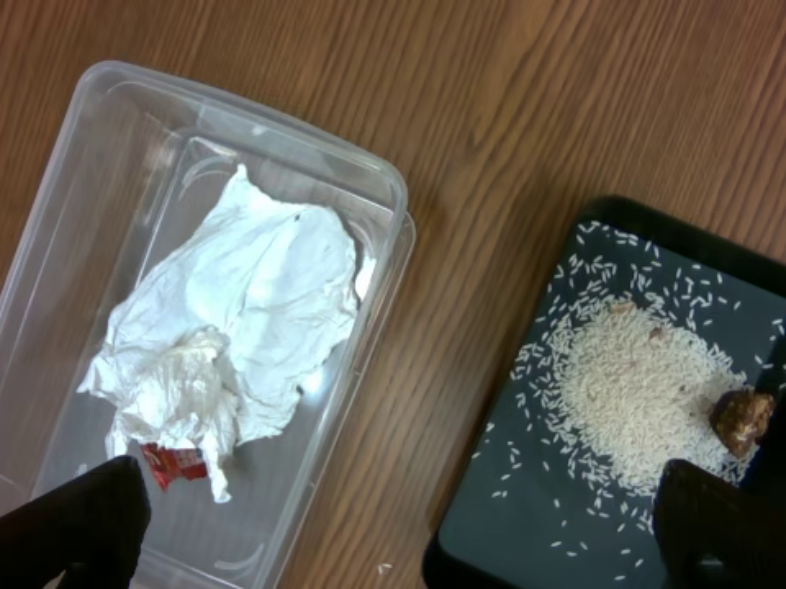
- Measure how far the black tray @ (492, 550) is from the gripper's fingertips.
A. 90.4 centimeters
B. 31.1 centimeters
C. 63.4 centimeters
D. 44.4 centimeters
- B
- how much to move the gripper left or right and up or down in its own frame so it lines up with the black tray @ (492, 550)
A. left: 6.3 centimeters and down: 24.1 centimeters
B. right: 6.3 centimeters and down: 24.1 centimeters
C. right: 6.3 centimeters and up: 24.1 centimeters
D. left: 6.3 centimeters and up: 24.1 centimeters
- B
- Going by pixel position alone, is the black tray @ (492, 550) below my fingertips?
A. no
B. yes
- B
